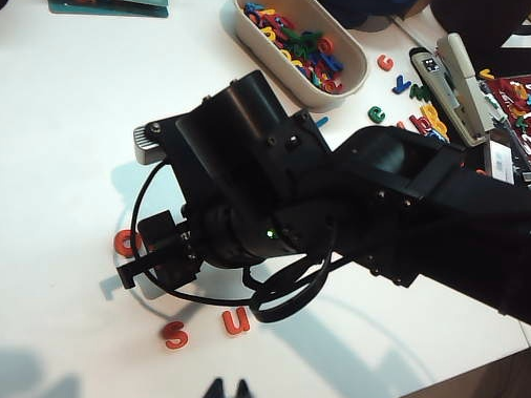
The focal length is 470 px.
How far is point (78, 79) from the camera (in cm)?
49.3
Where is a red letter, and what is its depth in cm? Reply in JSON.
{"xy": [172, 331], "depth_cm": 42.5}
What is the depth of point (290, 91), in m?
0.59
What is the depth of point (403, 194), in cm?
21.5
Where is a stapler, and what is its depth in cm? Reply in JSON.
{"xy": [449, 76], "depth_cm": 68.8}
